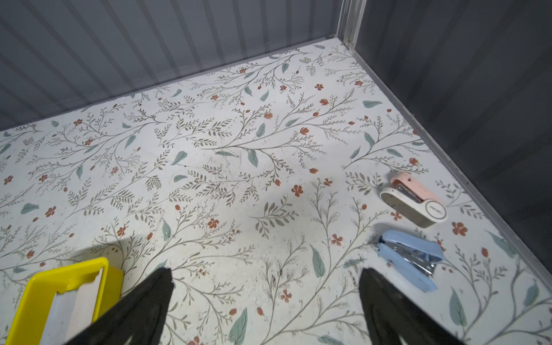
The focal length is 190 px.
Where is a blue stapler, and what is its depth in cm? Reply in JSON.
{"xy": [408, 256], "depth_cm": 20.4}
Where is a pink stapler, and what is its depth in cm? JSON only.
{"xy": [413, 200], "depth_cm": 23.5}
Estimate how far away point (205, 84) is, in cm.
42.6
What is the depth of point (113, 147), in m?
0.367
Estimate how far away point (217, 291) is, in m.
0.233
